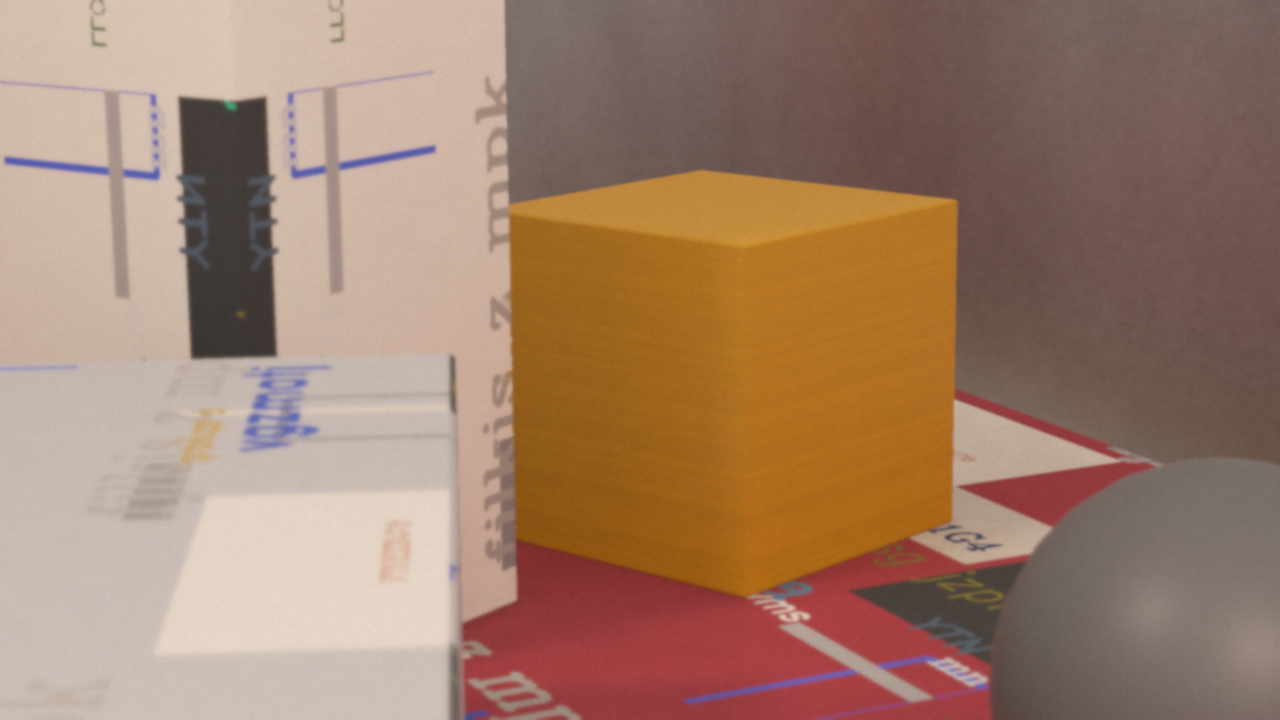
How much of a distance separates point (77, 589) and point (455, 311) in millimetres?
171

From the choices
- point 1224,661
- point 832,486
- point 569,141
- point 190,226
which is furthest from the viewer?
point 569,141

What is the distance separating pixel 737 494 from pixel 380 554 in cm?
18.3

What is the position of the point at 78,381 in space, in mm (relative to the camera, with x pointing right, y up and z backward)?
(-77, -3, -357)

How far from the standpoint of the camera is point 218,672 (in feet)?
0.784

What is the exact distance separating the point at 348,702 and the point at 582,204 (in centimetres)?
26.3

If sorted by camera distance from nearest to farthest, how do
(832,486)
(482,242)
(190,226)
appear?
1. (190,226)
2. (482,242)
3. (832,486)

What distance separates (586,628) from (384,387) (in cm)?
10.2

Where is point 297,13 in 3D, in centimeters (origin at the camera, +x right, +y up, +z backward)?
(-5.1, 5.2, -39.1)

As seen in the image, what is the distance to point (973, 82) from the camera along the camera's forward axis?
2.264 ft

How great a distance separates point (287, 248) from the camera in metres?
0.395

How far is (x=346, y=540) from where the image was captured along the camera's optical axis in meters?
0.280

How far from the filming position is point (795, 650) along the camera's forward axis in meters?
0.429

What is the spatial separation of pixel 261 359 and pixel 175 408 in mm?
30

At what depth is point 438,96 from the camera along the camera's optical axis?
0.420m

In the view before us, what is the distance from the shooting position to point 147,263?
399 millimetres

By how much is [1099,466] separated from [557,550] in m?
0.125

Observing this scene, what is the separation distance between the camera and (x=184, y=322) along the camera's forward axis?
397 mm

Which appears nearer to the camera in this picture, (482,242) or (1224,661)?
(1224,661)

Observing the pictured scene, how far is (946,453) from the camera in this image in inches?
19.54

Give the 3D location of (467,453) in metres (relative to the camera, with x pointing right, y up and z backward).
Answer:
(-0.029, -0.016, -0.438)

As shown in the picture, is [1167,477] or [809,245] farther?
[809,245]
